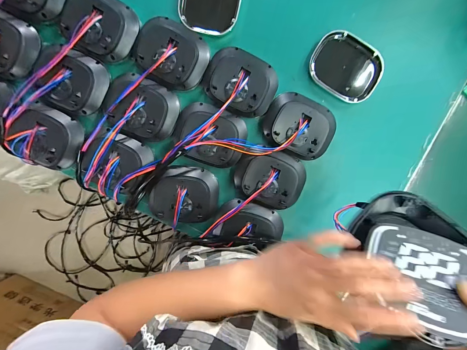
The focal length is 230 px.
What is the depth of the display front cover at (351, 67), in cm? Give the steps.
Endpoints: (315, 46), (376, 86)
Real size ≈ 15.0 cm
Apparent size = √((376 - 315)² + (86 - 46)²) = 73 px
Distance = focal length × real size / apparent size = 230 × 15.0 / 73 = 47.3 cm
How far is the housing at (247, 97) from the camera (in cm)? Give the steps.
Endpoints: (208, 64), (272, 100)
Real size ≈ 14.4 cm
Apparent size = √((272 - 208)² + (100 - 64)²) = 73 px
Distance = focal length × real size / apparent size = 230 × 14.4 / 73 = 45.4 cm
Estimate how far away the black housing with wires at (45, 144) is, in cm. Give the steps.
Endpoints: (9, 128), (75, 161)
Real size ≈ 14.2 cm
Apparent size = √((75 - 9)² + (161 - 128)²) = 74 px
Distance = focal length × real size / apparent size = 230 × 14.2 / 74 = 44.1 cm
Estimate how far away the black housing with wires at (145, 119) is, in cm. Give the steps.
Endpoints: (107, 92), (175, 124)
Real size ≈ 14.4 cm
Apparent size = √((175 - 107)² + (124 - 92)²) = 75 px
Distance = focal length × real size / apparent size = 230 × 14.4 / 75 = 44.2 cm
